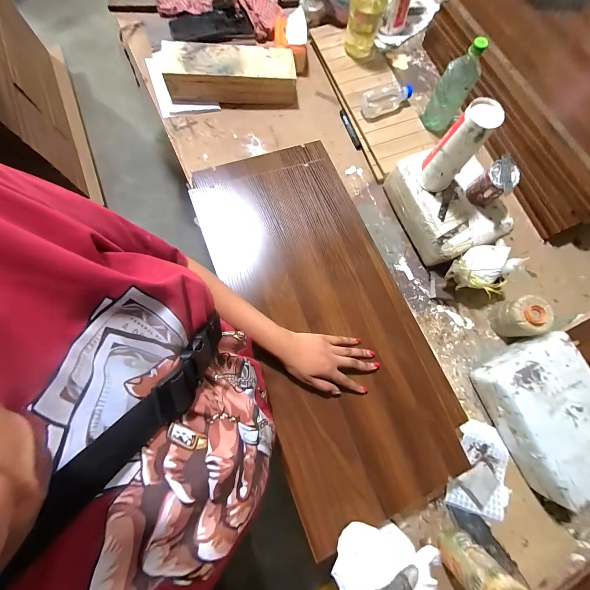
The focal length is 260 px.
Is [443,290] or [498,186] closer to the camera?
[498,186]

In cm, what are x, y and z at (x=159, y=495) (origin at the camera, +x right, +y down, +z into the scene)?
(-9.3, 13.9, 18.0)

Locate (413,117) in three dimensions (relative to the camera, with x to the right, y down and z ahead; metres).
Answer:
(0.340, -0.511, 0.750)

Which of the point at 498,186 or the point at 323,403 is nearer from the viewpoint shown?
the point at 323,403

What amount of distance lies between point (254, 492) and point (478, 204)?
719 mm

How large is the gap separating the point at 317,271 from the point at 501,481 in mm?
620

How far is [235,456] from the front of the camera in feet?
0.742

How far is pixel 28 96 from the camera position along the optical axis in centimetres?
126.6

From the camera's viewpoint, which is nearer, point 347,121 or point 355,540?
point 355,540

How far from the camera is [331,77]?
2.638ft

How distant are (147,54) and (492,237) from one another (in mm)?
1082

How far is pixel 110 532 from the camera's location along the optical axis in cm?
15.6

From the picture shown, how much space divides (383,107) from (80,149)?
1935 mm

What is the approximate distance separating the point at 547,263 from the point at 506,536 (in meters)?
0.660

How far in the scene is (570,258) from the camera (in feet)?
2.347

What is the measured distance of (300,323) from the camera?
1.634 ft

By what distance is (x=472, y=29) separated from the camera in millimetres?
761

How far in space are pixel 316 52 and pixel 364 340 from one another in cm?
91.6

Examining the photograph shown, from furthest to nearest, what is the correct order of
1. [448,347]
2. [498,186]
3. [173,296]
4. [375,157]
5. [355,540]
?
[375,157] → [448,347] → [498,186] → [355,540] → [173,296]

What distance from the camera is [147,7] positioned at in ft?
2.669

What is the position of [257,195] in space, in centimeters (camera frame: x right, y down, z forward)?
(-8.2, -22.0, 57.7)

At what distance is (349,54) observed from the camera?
797 millimetres

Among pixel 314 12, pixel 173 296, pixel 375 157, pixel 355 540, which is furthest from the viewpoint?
pixel 314 12
